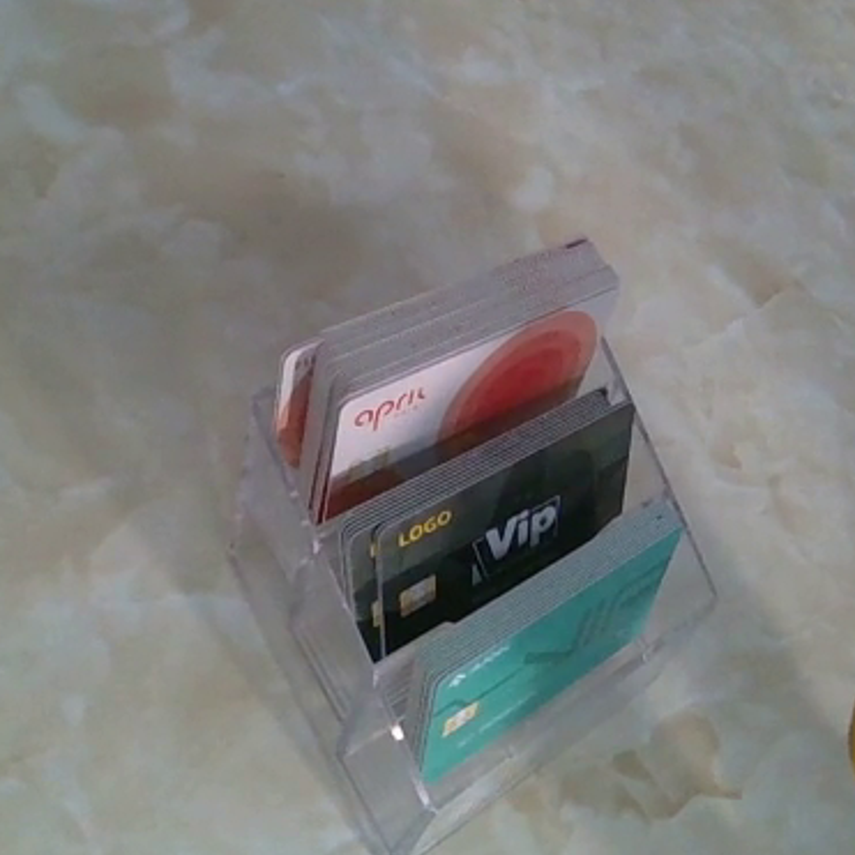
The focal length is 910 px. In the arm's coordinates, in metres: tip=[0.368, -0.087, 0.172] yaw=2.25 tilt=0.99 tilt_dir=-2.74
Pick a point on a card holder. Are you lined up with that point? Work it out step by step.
Card holder: pixel (586, 632)
Where the gripper would land, going straight down: (152, 770)
Error right in the image ≈ 0.104 m
Error up in the image ≈ 0.035 m
Image right, in the arm's axes = (cos(yaw), sin(yaw)) = (cos(2.25), sin(2.25)) = (-0.628, 0.778)
Image up, in the arm's axes = (-sin(yaw), cos(yaw)) = (-0.778, -0.628)
Move = error right · image right + error up · image up = 0.104 · (-0.628, 0.778) + 0.035 · (-0.778, -0.628) = (-0.093, 0.059) m
Target = tip + move = (0.368, -0.087) + (-0.093, 0.059) = (0.275, -0.028) m
Length of the move = √((-0.093)² + 0.059²) = 0.110 m
Lined up (within 0.02 m)? 0.110 ≥ 0.02, so no
